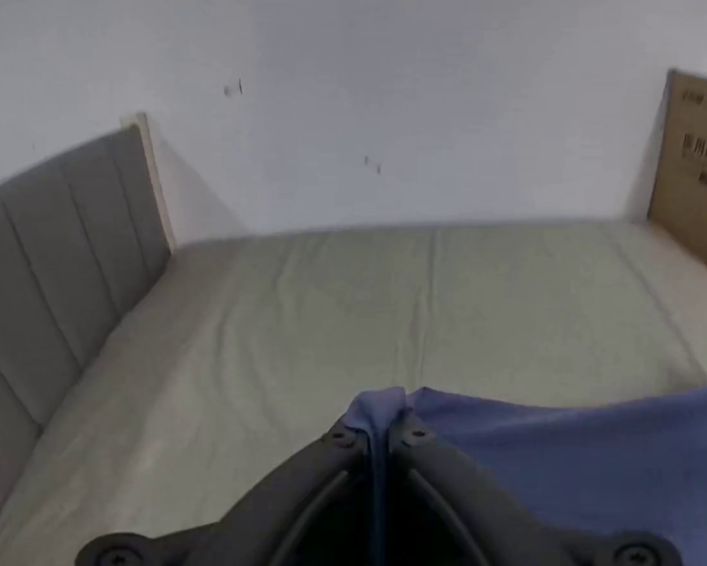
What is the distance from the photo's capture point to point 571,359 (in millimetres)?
496

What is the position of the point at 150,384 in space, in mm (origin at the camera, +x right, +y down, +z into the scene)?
(-327, 166, 520)

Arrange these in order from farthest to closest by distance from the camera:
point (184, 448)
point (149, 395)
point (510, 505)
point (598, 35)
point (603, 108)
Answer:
point (603, 108)
point (598, 35)
point (149, 395)
point (184, 448)
point (510, 505)

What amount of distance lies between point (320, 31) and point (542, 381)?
85.3 cm

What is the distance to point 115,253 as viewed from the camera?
67.2 cm

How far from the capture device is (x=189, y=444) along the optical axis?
428 millimetres

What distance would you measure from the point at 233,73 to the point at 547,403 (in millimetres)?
949

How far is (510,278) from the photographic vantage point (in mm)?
705

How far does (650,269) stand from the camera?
0.681 meters

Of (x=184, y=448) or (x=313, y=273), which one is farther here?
(x=313, y=273)

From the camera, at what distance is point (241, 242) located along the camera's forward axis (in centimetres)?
94.2

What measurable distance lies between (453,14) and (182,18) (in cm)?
66.8

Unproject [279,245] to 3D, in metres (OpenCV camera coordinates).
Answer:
(-0.189, -0.094, 0.910)

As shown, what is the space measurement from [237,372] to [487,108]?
2.683 feet

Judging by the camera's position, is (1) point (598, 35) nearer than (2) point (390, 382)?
No

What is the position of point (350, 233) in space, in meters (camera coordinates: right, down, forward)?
(-0.007, -0.129, 0.940)

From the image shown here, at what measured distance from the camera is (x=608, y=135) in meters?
0.811

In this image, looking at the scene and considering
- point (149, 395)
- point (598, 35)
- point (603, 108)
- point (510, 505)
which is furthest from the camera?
point (603, 108)

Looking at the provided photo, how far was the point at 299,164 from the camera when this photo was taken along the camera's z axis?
0.906 meters

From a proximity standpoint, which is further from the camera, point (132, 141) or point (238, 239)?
point (238, 239)

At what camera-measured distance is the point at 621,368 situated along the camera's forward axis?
1.509ft

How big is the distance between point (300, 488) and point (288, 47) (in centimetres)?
91.5

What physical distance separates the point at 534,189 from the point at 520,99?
0.845 ft
